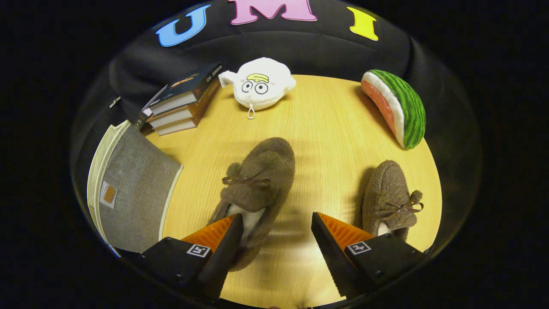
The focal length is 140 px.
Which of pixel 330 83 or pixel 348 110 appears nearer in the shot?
pixel 348 110

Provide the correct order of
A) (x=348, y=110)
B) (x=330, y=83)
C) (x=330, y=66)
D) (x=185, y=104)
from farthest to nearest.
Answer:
1. (x=330, y=66)
2. (x=330, y=83)
3. (x=348, y=110)
4. (x=185, y=104)

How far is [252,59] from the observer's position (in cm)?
47.3

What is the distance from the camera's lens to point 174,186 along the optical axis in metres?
0.25

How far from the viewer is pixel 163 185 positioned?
0.21m

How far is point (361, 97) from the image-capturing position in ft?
1.20

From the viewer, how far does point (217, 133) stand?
1.053 feet

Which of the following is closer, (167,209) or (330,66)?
(167,209)

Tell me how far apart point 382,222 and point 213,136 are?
0.39m

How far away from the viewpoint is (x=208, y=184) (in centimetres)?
24.8

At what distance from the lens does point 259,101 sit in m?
0.30

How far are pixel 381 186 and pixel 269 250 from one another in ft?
0.66

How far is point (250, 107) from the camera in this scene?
31.7 cm

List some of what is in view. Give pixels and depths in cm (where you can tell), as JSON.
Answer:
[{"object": "white plush toy", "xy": [259, 83], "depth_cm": 27.9}, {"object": "round wooden table", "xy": [326, 128], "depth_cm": 29.7}, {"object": "watermelon-slice toy", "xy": [396, 107]}, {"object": "grey fabric storage box", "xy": [133, 193]}]

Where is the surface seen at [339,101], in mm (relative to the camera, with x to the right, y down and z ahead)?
(181, -195, 351)

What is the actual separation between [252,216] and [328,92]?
0.45 m

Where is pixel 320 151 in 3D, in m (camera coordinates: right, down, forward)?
(0.083, -0.020, 0.267)

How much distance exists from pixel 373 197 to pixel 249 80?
1.193ft
